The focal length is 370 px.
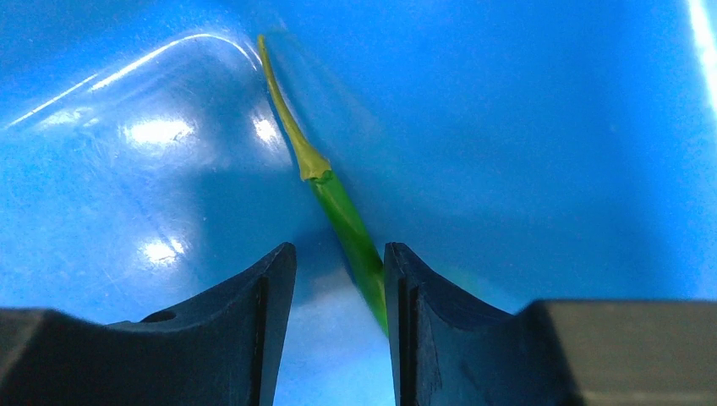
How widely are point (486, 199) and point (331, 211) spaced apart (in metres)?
0.08

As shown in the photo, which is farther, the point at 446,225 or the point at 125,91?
the point at 446,225

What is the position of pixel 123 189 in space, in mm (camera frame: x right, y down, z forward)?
(-83, -6, 129)

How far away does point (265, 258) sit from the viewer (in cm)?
12.1

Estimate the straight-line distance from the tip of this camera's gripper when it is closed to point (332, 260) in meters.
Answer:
0.01

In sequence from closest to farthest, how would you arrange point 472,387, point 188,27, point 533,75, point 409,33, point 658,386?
point 658,386 → point 472,387 → point 188,27 → point 409,33 → point 533,75

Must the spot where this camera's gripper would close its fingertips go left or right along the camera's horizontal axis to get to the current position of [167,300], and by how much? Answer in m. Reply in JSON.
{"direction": "left", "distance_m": 0.067}

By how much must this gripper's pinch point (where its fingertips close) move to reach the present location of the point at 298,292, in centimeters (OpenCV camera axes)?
(-1.8, 2.0, 0.9)

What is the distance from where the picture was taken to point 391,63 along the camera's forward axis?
5.66 inches

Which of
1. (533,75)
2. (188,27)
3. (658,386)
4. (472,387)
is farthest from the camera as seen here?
(533,75)

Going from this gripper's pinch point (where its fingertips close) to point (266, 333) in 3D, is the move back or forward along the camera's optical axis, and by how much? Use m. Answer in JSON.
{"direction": "back", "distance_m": 0.049}

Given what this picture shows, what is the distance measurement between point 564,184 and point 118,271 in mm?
201

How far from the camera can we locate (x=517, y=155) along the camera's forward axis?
0.560 feet

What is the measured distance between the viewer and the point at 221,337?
6.7 cm

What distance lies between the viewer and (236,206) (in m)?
0.14

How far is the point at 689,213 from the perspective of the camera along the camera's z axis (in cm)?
19.6

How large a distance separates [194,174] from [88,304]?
6.3cm

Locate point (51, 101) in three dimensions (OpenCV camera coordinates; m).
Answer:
(-0.099, -0.034, 0.117)

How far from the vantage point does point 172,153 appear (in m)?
0.13

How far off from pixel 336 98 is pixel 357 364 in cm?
12.3

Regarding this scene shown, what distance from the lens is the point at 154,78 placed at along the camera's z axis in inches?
4.86

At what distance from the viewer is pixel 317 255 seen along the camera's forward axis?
15.7 cm

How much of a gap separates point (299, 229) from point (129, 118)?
0.237ft

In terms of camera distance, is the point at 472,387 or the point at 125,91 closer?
the point at 472,387

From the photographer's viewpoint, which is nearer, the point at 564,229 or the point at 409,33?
the point at 409,33

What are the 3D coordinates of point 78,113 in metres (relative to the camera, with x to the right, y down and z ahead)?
(-0.093, -0.031, 0.120)

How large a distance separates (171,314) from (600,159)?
20.1cm
